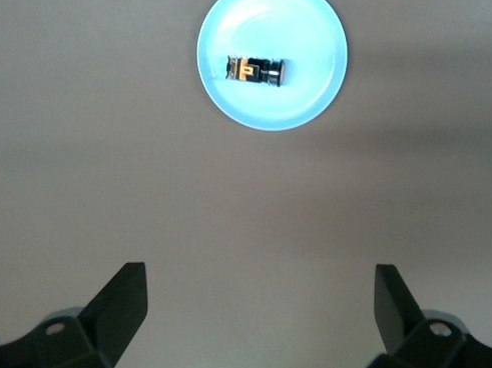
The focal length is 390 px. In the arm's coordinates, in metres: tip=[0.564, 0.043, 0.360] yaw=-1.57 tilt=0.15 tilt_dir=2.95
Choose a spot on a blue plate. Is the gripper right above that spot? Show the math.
Blue plate: at (274, 19)
Spot straight below the gripper: (284, 123)
Gap right in the image ≈ -0.010 m
Gap up in the image ≈ 0.132 m
Image right, in the arm's axes = (cos(yaw), sin(yaw)) = (cos(-1.57), sin(-1.57)) = (0.001, -1.000)
Image up, in the arm's axes = (-sin(yaw), cos(yaw)) = (1.000, 0.001)
Move = gap right × image right + gap up × image up = -0.010 × (0.001, -1.000) + 0.132 × (1.000, 0.001) = (0.132, 0.010) m
New position = tip + move = (0.564, 0.043) + (0.132, 0.010) = (0.696, 0.053) m
Distance to move = √(0.132² + 0.010²) = 0.132 m
Lined up (within 0.02 m)? 0.132 ≥ 0.02, so no
